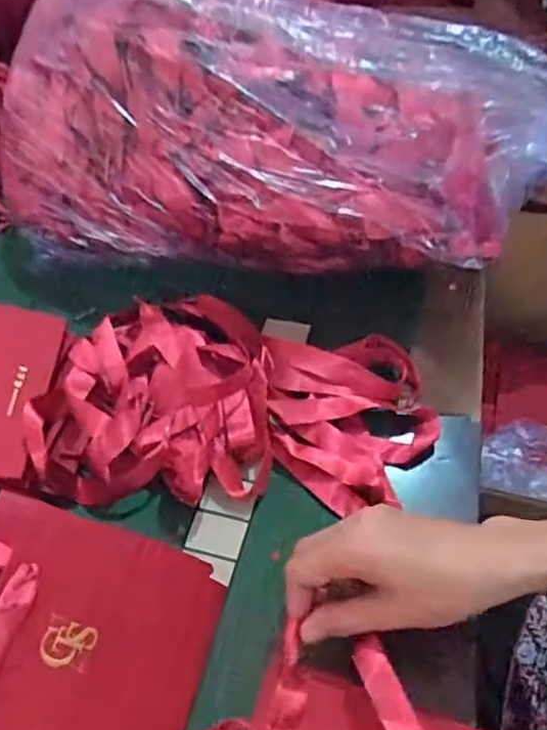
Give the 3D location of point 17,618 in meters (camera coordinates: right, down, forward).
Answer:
(-0.140, 0.139, 0.332)

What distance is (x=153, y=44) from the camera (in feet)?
1.568

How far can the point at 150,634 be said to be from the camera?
376 mm

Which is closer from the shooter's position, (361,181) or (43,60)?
(361,181)

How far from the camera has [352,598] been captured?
1.186ft

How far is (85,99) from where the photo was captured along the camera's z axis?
0.506 metres

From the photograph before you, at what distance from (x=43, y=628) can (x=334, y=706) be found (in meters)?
0.178

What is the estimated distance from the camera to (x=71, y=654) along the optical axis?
34.8 cm

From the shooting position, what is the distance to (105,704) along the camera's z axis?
34.4 cm

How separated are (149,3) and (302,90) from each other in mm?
124

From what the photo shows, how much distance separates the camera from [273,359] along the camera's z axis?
50.9cm

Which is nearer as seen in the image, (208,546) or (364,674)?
(364,674)

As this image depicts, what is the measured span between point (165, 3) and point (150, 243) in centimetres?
16.6

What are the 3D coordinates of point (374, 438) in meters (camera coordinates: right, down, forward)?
(0.076, 0.058, 0.486)

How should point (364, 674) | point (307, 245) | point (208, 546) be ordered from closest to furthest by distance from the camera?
point (364, 674)
point (208, 546)
point (307, 245)

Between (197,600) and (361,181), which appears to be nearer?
(197,600)

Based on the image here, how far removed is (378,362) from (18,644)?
1.078ft

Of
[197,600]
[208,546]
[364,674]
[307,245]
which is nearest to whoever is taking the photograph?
[364,674]

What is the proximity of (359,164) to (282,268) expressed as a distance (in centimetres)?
10.5

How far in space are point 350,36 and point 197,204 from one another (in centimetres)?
15.7

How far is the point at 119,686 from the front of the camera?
352 mm

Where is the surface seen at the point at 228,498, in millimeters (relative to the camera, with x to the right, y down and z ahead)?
(-33, 98, 456)

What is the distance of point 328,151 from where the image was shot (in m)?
0.471
